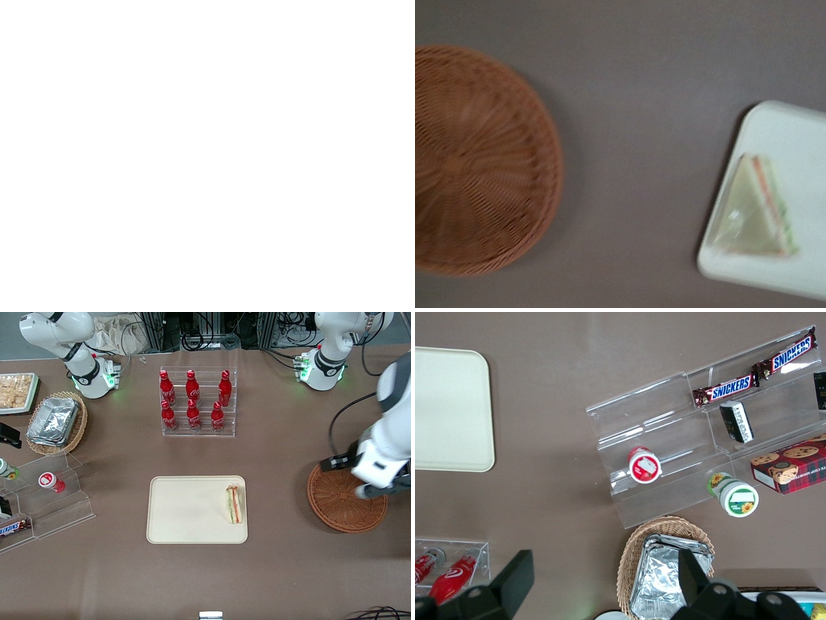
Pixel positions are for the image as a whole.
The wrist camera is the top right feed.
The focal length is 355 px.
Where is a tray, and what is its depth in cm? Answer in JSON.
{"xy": [825, 163], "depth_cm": 51.4}
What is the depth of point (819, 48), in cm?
47.2
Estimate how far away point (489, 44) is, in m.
0.459
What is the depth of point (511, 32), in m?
0.456
